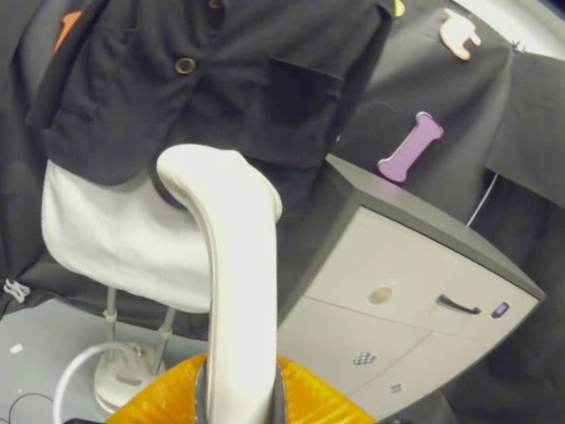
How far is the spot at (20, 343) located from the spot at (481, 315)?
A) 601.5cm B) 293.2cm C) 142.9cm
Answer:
C)
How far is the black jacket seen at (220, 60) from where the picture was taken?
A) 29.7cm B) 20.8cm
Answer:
A)
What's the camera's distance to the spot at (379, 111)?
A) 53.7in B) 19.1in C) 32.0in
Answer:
C)
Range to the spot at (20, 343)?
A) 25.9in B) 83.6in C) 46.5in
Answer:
A)
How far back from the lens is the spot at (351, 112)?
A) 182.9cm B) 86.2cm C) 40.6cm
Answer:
C)
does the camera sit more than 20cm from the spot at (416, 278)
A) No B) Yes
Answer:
B)
